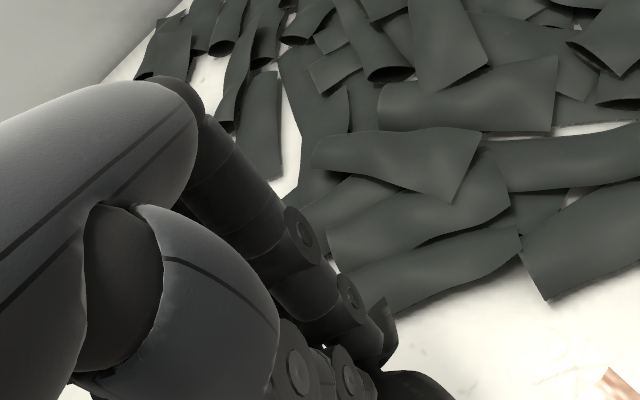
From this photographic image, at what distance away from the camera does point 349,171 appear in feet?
1.268

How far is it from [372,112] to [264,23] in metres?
0.187

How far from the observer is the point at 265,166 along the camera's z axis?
0.470 meters

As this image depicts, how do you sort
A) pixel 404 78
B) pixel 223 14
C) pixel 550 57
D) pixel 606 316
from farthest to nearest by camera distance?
pixel 223 14 > pixel 404 78 > pixel 550 57 > pixel 606 316

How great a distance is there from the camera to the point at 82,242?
0.080 meters

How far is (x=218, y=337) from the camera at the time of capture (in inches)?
3.66

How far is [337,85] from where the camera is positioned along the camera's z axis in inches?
18.66

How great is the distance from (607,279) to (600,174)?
53 millimetres

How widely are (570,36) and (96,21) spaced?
0.544m

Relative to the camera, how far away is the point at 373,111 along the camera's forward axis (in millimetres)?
433

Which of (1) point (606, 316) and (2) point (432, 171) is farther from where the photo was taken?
(2) point (432, 171)

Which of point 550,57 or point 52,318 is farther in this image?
point 550,57

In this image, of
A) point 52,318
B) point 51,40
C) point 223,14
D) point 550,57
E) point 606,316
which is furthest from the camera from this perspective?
point 51,40

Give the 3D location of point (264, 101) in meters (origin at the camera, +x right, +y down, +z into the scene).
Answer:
(-0.046, -0.082, 0.503)

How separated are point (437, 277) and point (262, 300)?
237mm

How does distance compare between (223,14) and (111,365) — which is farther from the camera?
(223,14)

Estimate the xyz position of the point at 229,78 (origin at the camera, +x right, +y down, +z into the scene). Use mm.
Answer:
(-80, -107, 535)

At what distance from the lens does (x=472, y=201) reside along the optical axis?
33.6 cm

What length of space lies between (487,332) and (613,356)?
6.0cm

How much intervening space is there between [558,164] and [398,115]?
0.368 ft

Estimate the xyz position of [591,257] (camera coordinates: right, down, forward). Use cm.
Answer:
(12.9, 2.7, 28.9)

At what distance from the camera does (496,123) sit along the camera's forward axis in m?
0.362

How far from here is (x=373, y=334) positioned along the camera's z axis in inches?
6.82
